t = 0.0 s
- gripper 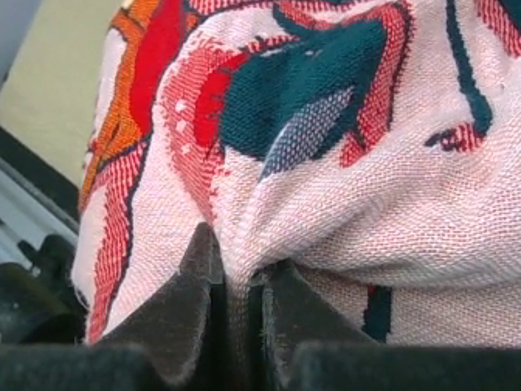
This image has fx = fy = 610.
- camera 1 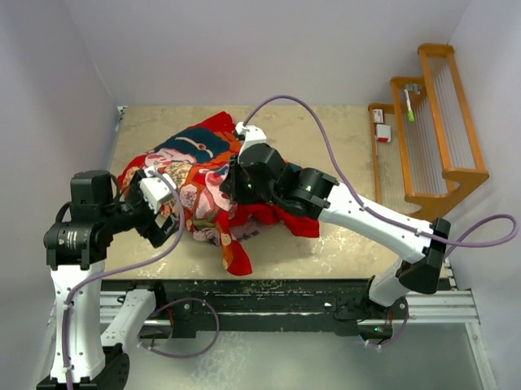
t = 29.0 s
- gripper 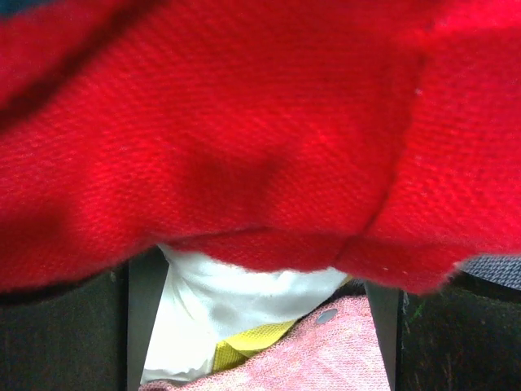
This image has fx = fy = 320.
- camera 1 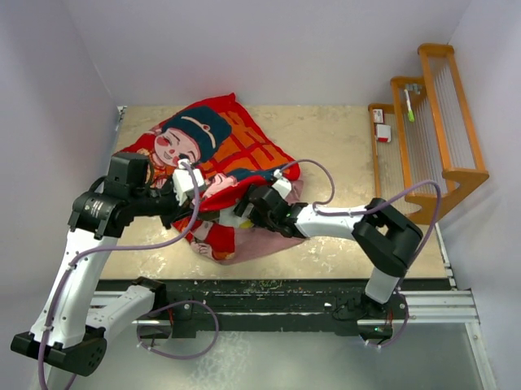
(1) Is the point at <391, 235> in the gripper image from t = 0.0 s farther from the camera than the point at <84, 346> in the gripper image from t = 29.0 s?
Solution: Yes.
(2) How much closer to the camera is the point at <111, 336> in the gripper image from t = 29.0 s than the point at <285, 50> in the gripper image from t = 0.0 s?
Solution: 1.9 inches.
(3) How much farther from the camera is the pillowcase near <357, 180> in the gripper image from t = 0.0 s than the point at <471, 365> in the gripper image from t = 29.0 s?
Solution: 1.9 inches.
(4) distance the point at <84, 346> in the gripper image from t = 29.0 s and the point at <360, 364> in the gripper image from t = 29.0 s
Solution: 5.8 inches.
